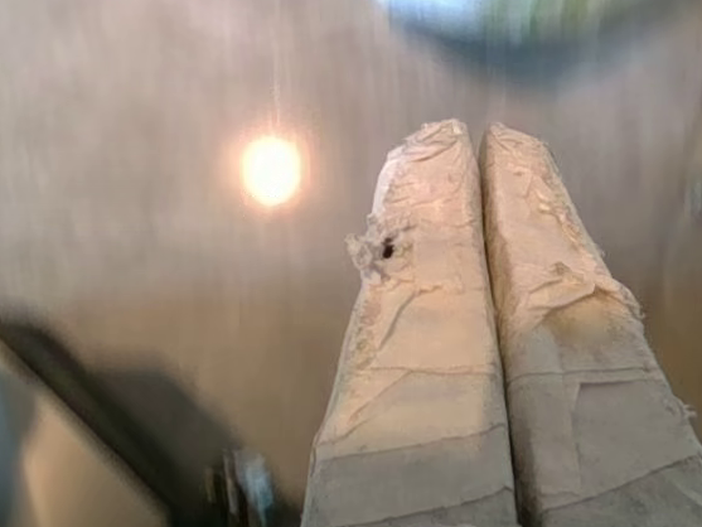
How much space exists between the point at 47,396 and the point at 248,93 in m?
0.345

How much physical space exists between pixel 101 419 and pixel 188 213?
272 millimetres

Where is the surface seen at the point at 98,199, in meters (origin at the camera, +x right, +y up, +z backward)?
(-0.210, 0.054, -0.688)

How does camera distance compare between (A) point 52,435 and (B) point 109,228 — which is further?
(B) point 109,228

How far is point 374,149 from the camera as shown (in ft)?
2.237

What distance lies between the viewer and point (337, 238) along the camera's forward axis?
2.227 feet

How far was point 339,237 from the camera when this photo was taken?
68.0 cm

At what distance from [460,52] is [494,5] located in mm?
141

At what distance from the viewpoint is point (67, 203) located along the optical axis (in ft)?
2.261

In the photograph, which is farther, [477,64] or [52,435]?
[477,64]

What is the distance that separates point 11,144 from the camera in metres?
0.694

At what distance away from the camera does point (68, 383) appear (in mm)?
441

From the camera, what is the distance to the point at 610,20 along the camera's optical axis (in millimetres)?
679

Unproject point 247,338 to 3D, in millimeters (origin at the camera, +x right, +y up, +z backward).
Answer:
(-85, -60, -678)

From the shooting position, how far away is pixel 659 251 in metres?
0.667

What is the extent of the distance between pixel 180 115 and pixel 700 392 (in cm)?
49.0

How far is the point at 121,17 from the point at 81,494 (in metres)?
0.432

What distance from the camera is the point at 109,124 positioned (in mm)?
691

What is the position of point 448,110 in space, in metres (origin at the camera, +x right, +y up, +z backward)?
(0.082, 0.131, -0.683)

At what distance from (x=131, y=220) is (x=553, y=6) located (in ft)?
1.245
